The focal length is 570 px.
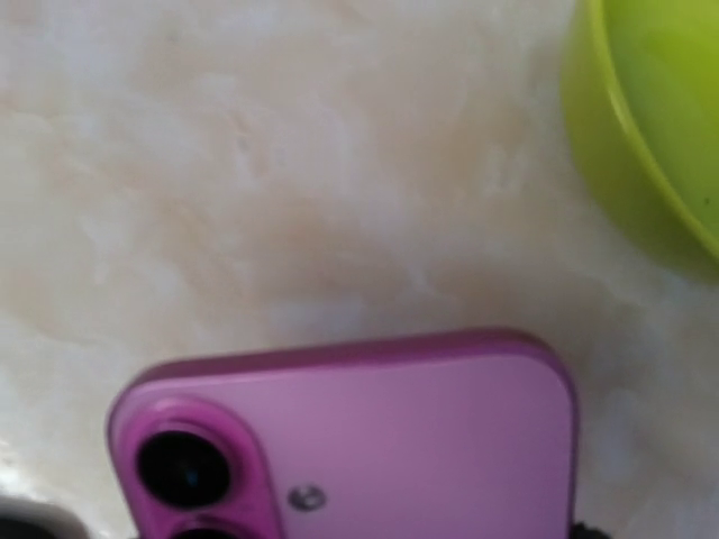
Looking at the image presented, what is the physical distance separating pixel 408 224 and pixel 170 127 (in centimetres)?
6.6

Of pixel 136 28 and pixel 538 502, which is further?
pixel 136 28

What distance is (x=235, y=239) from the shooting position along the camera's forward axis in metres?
0.14

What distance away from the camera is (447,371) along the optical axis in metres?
0.07

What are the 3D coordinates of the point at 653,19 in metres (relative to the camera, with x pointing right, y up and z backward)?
(0.088, 0.074, -0.150)

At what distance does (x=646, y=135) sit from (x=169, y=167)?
0.13m

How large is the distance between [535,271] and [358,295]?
0.05m

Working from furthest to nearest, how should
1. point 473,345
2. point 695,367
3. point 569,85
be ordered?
point 695,367, point 569,85, point 473,345

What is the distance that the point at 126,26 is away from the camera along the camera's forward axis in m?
0.14

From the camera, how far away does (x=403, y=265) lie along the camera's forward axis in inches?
5.73

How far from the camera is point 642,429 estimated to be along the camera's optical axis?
14.9 cm

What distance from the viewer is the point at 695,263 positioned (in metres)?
0.12

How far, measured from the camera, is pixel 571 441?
0.08 metres

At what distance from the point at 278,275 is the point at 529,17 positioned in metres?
0.10

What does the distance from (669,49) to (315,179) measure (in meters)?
0.11

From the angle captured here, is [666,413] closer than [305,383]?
No

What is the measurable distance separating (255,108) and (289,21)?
1.07 inches

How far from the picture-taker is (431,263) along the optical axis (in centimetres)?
14.6

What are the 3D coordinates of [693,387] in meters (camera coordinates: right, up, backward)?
(0.100, -0.035, -0.152)

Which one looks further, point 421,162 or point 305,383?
point 421,162

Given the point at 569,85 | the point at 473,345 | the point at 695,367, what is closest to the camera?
the point at 473,345

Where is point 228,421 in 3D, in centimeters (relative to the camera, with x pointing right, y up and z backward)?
(-1.7, -2.1, -7.6)

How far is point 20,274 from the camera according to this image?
0.438ft
